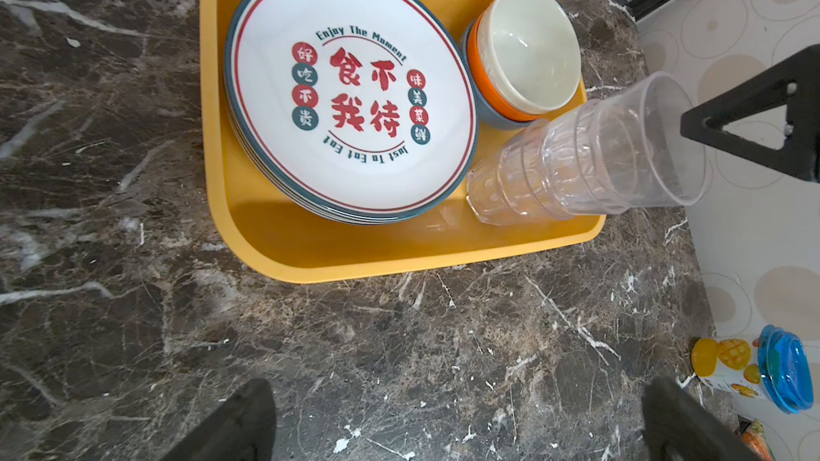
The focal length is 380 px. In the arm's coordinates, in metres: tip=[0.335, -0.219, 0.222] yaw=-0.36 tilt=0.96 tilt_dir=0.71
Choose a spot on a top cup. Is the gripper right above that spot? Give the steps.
Top cup: pixel (528, 47)
Going straight down, the gripper lands at: (274, 358)
Error right in the image ≈ 0.199 m
Error up in the image ≈ 0.283 m
Image right, in the arm's axes = (cos(yaw), sin(yaw)) = (cos(-0.36), sin(-0.36)) = (0.936, -0.352)
Image up, in the arm's axes = (-sin(yaw), cos(yaw)) = (0.352, 0.936)
Move = error right × image right + error up × image up = 0.199 × (0.936, -0.352) + 0.283 × (0.352, 0.936) = (0.286, 0.195) m
Target = tip + move = (0.335, -0.219) + (0.286, 0.195) = (0.621, -0.024) m
Distance to move = √(0.286² + 0.195²) = 0.346 m
Lined up (within 0.02 m)? 0.346 ≥ 0.02, so no
